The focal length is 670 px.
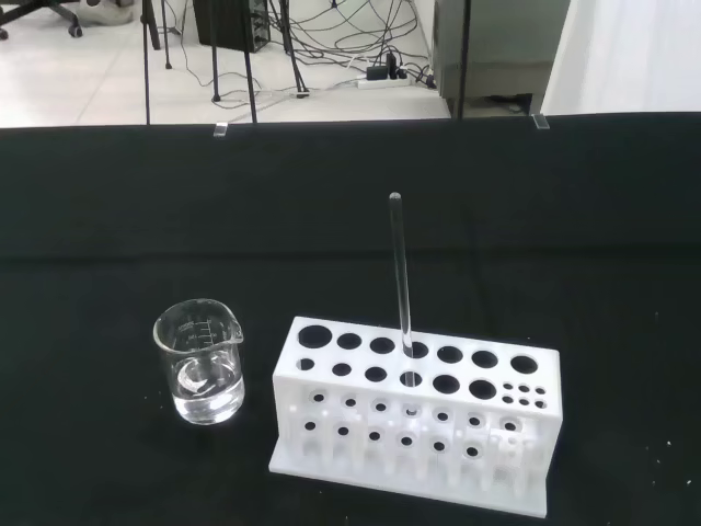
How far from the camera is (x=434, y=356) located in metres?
0.552

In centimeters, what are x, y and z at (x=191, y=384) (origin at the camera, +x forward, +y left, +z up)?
(57.7, 14.0, -10.3)

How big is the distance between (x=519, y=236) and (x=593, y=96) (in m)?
0.997

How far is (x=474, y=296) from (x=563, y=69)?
127.6 centimetres

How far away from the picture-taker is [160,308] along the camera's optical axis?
0.729 m

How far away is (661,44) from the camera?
53.40 inches

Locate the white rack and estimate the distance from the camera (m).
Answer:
[415,421], 0.541 m

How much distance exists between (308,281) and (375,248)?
0.097m

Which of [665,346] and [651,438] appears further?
[665,346]

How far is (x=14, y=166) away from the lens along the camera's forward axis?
960 mm

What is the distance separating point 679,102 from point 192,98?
1.991 metres

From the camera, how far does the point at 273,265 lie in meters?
0.782

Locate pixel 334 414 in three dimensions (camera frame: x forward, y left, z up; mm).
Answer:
(554, 16, -125)

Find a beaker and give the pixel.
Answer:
(199, 363)

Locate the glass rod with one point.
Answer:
[402,287]

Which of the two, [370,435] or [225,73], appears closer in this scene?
[370,435]

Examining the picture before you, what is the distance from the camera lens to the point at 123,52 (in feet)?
10.312

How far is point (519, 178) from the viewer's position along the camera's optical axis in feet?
3.014

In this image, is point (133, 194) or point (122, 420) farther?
point (133, 194)

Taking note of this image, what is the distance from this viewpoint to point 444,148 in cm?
98.4
